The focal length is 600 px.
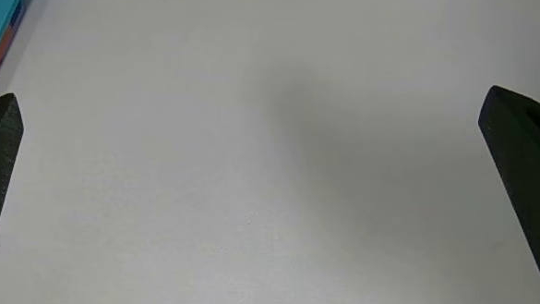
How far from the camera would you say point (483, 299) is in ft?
0.759

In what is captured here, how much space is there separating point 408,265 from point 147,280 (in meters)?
0.107

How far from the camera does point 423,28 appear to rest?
24.5cm

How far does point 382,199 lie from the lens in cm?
24.1

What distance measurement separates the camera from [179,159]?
0.258m

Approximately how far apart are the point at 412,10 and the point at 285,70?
0.182ft

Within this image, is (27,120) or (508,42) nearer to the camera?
(508,42)

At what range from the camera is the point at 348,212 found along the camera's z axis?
9.56 inches

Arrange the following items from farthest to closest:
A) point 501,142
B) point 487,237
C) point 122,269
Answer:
point 122,269 > point 487,237 > point 501,142

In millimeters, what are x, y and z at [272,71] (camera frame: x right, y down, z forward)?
(1, -34, 254)

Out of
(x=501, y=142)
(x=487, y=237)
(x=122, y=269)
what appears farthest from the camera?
(x=122, y=269)

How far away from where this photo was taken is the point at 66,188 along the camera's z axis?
0.266 m

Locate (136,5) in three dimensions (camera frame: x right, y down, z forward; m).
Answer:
(-0.062, -0.067, 0.269)

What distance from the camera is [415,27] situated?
245 mm

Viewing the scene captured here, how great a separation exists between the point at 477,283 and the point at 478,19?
0.100 m

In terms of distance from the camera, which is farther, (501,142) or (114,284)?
(114,284)

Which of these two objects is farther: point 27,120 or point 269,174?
point 27,120

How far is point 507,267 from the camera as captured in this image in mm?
231

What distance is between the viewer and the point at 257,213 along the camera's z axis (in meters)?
0.249

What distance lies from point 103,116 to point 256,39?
7.7cm

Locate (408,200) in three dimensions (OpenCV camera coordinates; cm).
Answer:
(5.2, 1.8, 23.9)

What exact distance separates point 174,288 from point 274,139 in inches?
2.99
